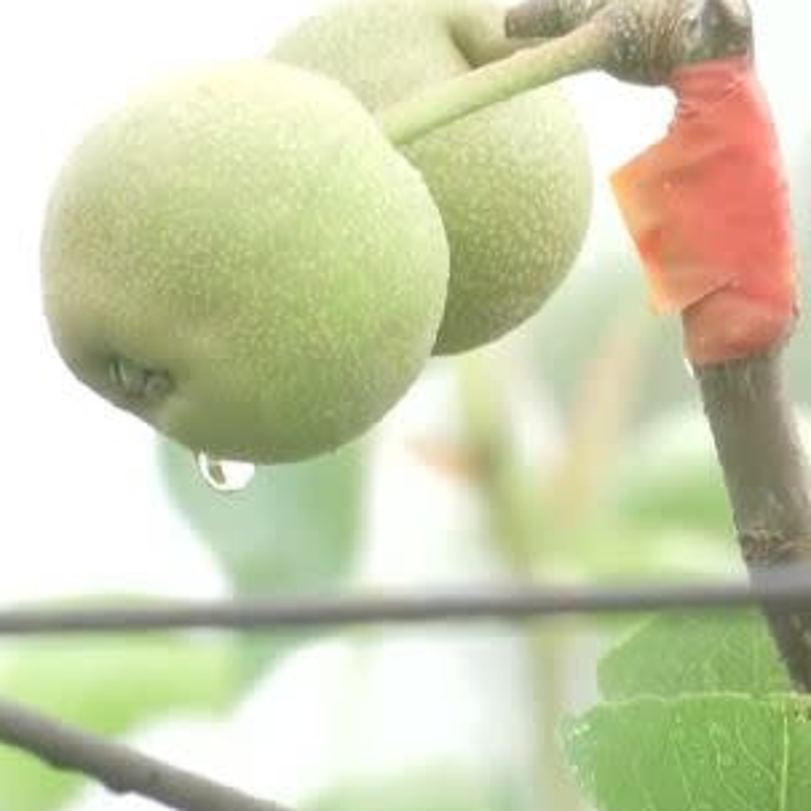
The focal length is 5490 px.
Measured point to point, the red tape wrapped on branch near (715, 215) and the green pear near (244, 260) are 5 centimetres apart.
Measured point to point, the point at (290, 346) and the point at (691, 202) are 5 centimetres apart.
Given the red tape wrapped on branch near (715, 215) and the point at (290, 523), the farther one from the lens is the point at (290, 523).
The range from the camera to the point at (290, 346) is 53 centimetres.
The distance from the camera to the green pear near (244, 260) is 53 centimetres.
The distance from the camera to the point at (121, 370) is 54 centimetres.
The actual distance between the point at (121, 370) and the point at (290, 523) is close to 17 centimetres.
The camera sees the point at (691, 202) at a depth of 55 centimetres.
